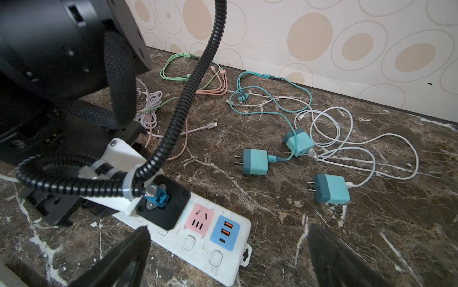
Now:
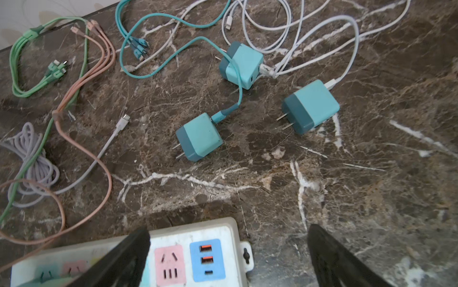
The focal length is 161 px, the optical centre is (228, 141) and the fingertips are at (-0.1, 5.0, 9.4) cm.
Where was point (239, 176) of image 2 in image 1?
[266, 200]
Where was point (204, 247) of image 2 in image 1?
[227, 224]
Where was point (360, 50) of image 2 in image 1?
[375, 179]
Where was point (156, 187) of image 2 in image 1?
[209, 172]
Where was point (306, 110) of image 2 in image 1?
[328, 187]
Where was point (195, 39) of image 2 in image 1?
[277, 113]
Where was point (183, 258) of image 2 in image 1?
[210, 221]
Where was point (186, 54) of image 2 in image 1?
[267, 116]
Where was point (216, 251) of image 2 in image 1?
[234, 231]
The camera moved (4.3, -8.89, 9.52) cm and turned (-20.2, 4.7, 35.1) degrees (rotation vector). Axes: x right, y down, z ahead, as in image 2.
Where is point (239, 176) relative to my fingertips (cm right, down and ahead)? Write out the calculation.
Same point in image 1: (266, 200)
Lens distortion: small
Without the rotation = (266, 200) rotated by (20.2, -4.7, -35.1) degrees = (261, 117)
Disparity in y = 117 - 176 = -59 px
Pixels from centre = 117 - 141 = -24 px
Depth = (focal length × move down - pixels from centre × move ahead) / disparity = (161 × (-8.89) - (-24) × 9.52) / (-59) = (-1431.29 - (-228.48)) / (-59) = -1202.81 / (-59) = 20.4 cm
Right of the camera ≈ 1.4 cm
Down from the camera ≈ 4.2 cm
From the fingertips = (right, down, depth) - fingertips = (1.4, 4.2, 20.4) - (-0.1, 5.0, 9.4) = (1.5, -0.8, 11.0) cm
If I closed now, would that point be between the fingertips? no
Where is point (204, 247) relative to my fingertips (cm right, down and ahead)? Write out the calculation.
Same point in image 1: (227, 224)
Lens distortion: small
Without the rotation = (227, 224) rotated by (20.2, -4.7, -35.1) degrees = (242, 155)
Disparity in y = 155 - 247 = -92 px
Pixels from centre = 155 - 141 = 14 px
Depth = (focal length × move down - pixels from centre × move ahead) / disparity = (161 × (-8.89) - 14 × 9.52) / (-92) = (-1431.29 - 133.28) / (-92) = -1564.57 / (-92) = 17.0 cm
Right of the camera ≈ -2.6 cm
Down from the camera ≈ 10.5 cm
From the fingertips = (right, down, depth) - fingertips = (-2.6, 10.5, 17.0) - (-0.1, 5.0, 9.4) = (-2.5, 5.5, 7.6) cm
If I closed now, would that point be between the fingertips? no
